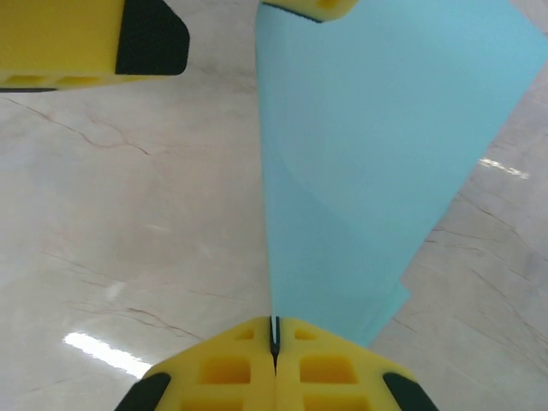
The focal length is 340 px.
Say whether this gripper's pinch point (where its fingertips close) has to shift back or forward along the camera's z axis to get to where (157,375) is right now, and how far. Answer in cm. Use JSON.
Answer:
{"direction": "back", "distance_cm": 3.2}

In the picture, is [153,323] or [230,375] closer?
[230,375]

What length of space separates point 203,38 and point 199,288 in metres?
0.115

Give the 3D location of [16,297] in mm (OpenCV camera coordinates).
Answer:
(-105, 38, 138)

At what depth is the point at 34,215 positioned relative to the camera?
144mm

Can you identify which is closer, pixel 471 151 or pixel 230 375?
pixel 230 375

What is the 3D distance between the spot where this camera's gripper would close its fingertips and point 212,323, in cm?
4.9

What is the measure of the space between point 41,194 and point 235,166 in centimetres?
8.6

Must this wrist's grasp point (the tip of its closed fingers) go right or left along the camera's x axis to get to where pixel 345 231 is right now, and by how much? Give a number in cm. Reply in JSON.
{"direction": "right", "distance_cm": 3.0}

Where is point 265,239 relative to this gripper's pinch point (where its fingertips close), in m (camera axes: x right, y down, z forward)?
(-0.004, -0.022, 0.046)

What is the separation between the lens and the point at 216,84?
0.503 feet

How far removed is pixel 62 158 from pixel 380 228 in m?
0.142

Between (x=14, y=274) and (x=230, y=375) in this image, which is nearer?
(x=230, y=375)

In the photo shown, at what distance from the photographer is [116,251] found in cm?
14.0

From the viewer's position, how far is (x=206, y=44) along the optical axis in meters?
0.158

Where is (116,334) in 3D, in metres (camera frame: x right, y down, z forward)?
(-0.062, 0.051, 0.134)

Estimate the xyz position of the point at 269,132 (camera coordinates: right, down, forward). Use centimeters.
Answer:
(0.0, -3.3, 14.8)

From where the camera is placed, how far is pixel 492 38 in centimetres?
15.3

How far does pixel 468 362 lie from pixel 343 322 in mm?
49

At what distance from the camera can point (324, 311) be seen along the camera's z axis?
0.133 meters

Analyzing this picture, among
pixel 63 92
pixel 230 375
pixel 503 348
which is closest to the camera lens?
pixel 230 375

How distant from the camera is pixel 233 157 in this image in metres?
0.146

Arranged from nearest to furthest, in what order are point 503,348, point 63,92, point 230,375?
point 230,375, point 503,348, point 63,92

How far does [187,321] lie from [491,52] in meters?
0.178

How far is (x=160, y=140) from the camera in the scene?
0.149 m

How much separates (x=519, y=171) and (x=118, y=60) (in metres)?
0.156

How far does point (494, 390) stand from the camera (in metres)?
0.125
